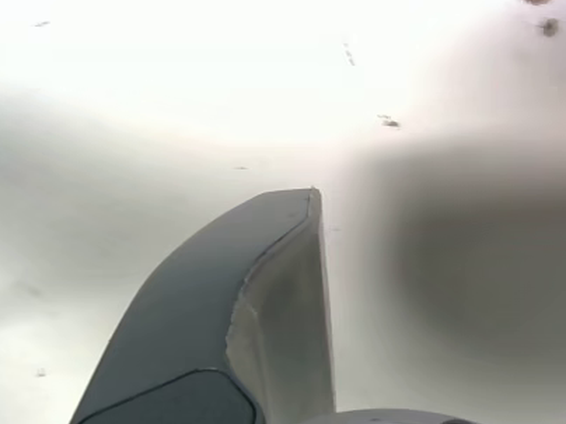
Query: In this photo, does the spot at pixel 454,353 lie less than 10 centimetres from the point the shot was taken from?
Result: No
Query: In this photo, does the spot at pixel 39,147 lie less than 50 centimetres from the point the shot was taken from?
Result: Yes
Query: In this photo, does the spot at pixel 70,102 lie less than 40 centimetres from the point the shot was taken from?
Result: Yes
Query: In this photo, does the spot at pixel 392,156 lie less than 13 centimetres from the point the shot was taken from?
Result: No
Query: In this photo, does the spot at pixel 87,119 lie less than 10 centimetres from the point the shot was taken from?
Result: No
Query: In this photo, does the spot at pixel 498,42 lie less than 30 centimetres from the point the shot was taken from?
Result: Yes
